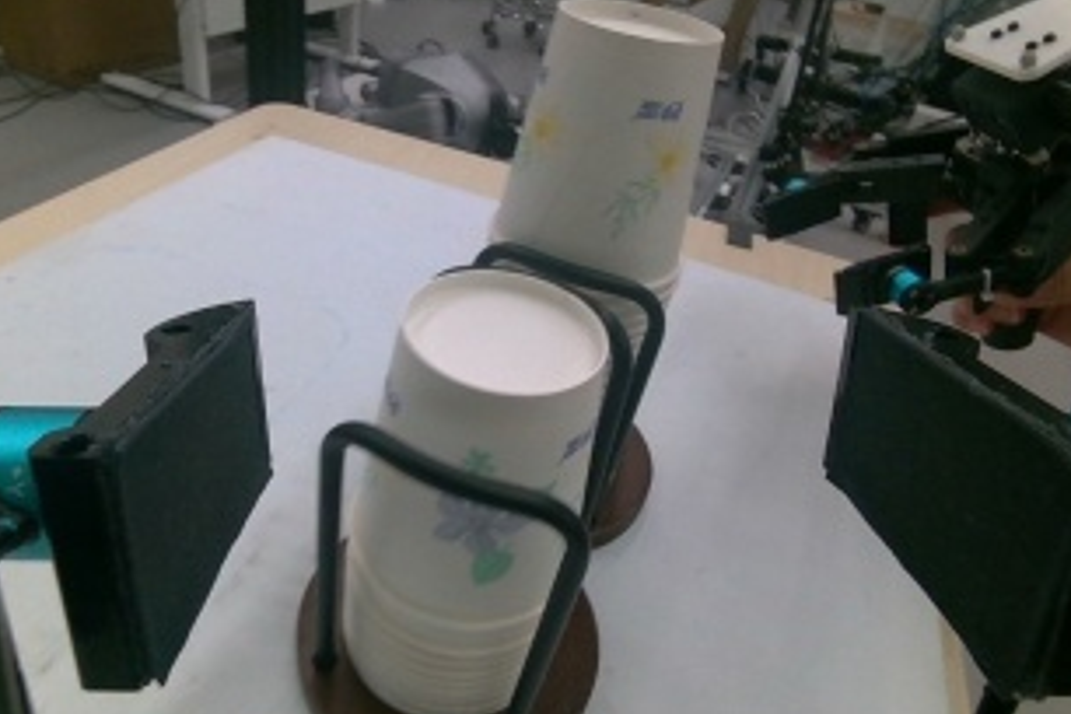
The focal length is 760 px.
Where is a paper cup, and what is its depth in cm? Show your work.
Pixel: (596, 208)
Opposite edges: (580, 260), (654, 8)
Apparent span = sqrt((654 - 580)^2 + (260 - 8)^2) = 263 px
True span: about 8.9 cm
Depth = focal length * true span / apparent span = 760 * 8.9 / 263 = 25.7 cm
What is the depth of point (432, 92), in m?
1.971
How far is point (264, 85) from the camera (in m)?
1.390
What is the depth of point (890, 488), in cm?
9.1
